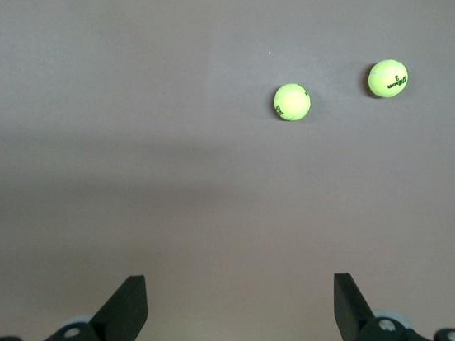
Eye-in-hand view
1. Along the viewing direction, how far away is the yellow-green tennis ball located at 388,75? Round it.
Looks like 23 inches.
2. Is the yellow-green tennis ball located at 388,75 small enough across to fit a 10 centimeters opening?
yes
